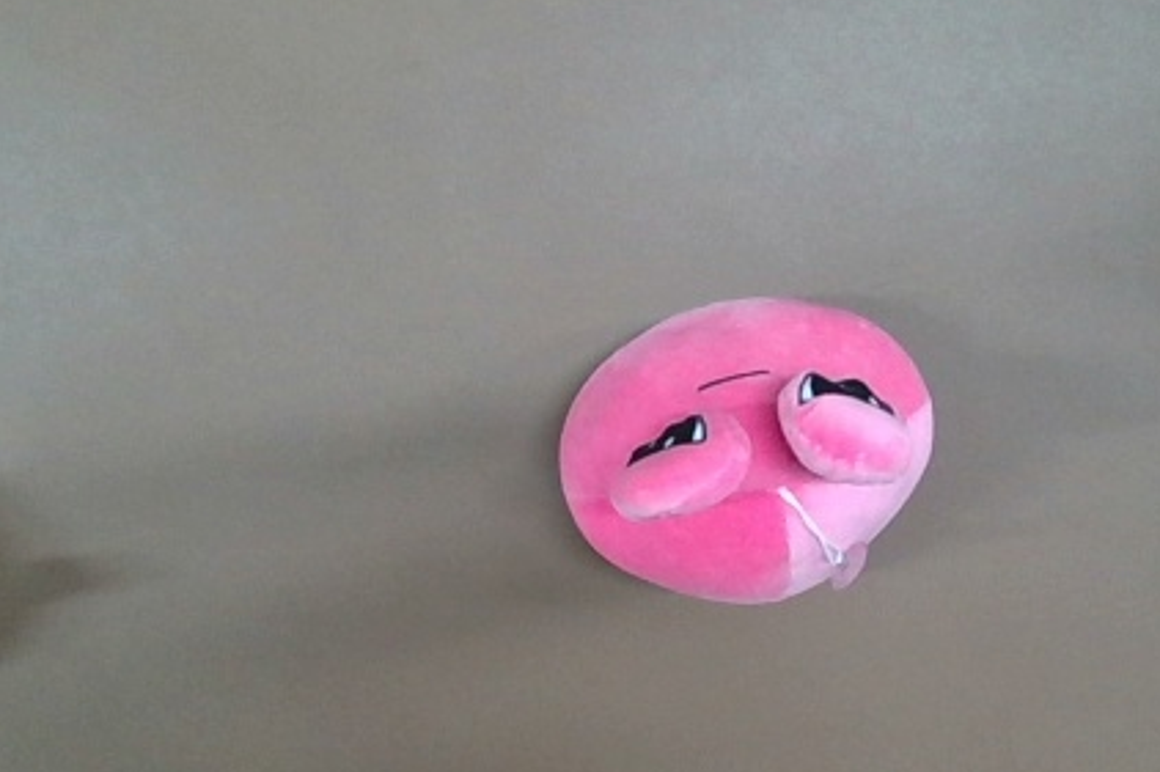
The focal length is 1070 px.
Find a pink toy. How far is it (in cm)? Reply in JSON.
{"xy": [749, 440], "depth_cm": 45.2}
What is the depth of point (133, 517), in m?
0.645
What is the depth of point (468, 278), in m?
0.606
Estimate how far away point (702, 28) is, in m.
0.572
